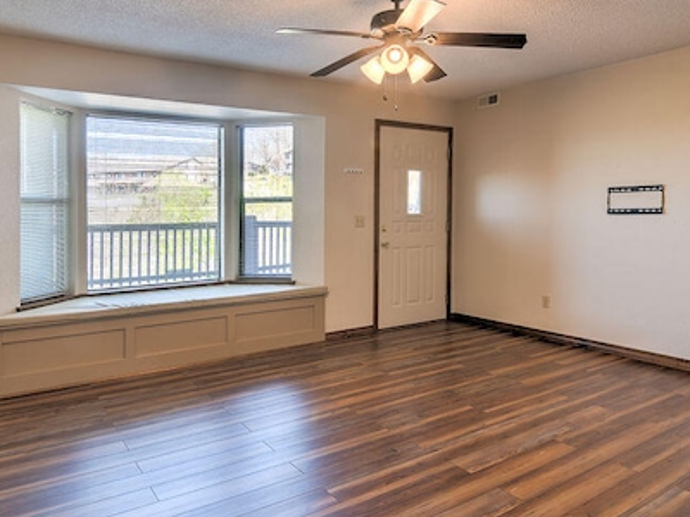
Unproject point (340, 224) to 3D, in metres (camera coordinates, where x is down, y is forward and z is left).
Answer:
(-0.34, 5.14, 0.04)

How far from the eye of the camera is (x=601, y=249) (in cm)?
457

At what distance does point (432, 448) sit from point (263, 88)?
10.8 ft

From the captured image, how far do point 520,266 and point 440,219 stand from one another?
105 cm

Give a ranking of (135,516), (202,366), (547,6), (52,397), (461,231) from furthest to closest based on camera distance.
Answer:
(461,231)
(202,366)
(52,397)
(547,6)
(135,516)

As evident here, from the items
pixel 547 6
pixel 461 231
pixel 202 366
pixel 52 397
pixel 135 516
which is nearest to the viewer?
pixel 135 516

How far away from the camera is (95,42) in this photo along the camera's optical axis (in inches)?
148

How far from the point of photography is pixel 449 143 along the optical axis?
5817 millimetres

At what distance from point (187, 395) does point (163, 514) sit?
57.0 inches

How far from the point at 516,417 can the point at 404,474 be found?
99cm

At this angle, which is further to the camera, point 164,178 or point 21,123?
point 164,178

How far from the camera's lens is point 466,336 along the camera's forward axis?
5.19 m

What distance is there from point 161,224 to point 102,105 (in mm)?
1119

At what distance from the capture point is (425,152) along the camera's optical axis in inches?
223

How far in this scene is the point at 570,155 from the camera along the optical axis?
474cm

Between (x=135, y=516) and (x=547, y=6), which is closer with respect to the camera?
(x=135, y=516)

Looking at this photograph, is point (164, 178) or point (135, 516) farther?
point (164, 178)

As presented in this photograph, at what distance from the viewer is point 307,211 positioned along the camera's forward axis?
5.10 metres

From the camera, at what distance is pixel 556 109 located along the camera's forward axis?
4.81 metres

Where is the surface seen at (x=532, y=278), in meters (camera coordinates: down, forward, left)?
(0.19, 5.16, -1.84)

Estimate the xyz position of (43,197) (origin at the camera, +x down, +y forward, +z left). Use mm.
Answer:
(-485, 4142, 2330)

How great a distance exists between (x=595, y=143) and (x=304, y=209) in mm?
2715

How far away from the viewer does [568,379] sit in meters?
3.87
